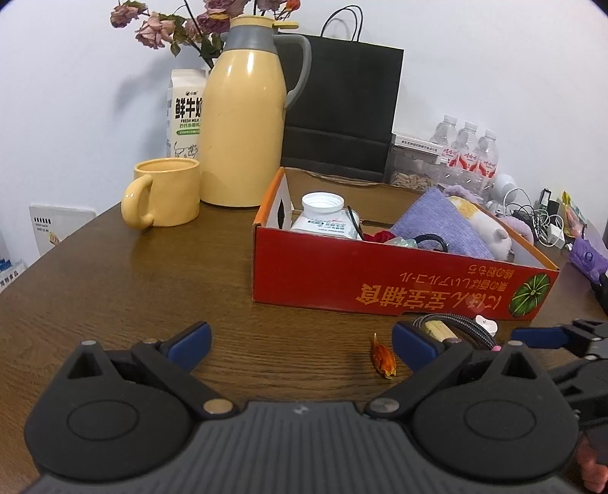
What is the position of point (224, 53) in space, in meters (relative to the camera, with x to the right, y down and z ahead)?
(-0.116, -0.301, 0.336)

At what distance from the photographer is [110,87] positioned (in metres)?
0.545

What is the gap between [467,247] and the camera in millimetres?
267

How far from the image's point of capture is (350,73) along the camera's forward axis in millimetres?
453

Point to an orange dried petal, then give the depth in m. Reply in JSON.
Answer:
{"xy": [384, 359], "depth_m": 0.179}

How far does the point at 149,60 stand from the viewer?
0.519 m

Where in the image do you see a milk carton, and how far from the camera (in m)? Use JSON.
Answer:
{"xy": [186, 113], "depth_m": 0.438}

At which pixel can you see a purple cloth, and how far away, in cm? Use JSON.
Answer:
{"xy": [440, 224], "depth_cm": 29.6}

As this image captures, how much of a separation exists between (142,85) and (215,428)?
792mm

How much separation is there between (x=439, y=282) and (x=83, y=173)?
0.948 meters

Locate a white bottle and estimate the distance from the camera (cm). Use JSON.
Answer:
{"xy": [323, 214], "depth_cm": 26.3}

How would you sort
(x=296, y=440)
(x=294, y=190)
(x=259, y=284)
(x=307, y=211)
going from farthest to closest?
(x=294, y=190), (x=307, y=211), (x=259, y=284), (x=296, y=440)

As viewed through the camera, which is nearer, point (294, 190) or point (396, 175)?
point (294, 190)

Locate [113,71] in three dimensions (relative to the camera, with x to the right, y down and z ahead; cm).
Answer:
(-51.8, -49.8, 52.4)

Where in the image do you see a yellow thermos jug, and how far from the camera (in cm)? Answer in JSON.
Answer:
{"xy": [243, 125], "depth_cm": 36.8}

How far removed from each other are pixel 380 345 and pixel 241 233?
224mm

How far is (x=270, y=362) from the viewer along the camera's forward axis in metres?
0.180

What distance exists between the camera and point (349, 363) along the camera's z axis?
187 millimetres

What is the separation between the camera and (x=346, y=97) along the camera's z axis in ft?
1.558

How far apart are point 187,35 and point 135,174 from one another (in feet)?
1.147

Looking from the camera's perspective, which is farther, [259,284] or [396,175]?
[396,175]

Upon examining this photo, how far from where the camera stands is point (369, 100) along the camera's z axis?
1.540 feet

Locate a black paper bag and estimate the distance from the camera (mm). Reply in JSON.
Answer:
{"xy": [342, 110], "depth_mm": 488}
